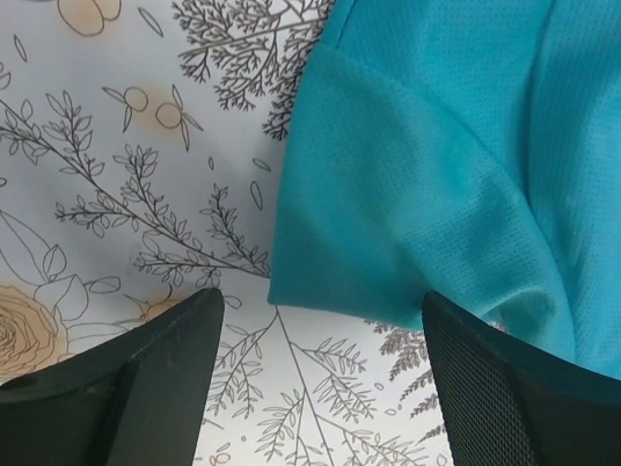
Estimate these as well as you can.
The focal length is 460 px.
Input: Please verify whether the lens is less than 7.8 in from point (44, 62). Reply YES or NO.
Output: YES.
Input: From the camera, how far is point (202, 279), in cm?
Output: Approximately 14.8 cm.
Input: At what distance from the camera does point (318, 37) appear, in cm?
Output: Approximately 12.1 cm.
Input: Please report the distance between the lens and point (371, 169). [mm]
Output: Approximately 126 mm.
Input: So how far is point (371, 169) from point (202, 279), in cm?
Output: Approximately 6.5 cm.
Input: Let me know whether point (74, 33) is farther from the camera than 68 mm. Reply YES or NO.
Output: YES.
